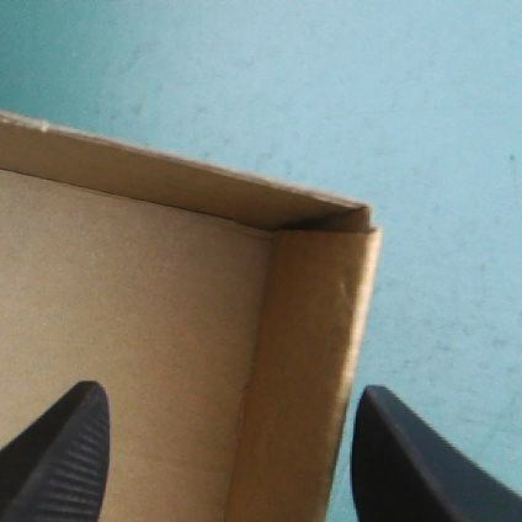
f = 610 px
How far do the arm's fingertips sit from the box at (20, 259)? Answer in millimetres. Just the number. 127
